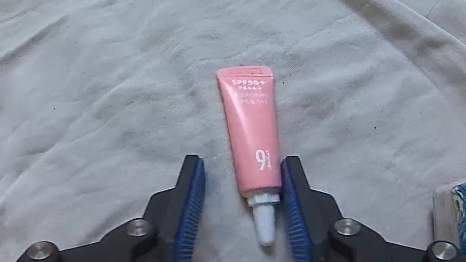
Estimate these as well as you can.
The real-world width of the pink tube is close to 1.7 cm.
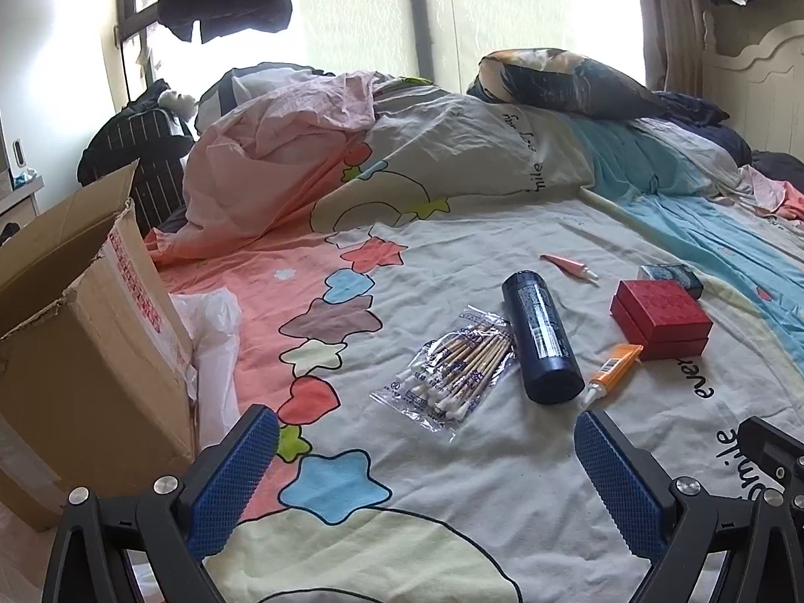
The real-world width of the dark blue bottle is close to 3.8 cm.
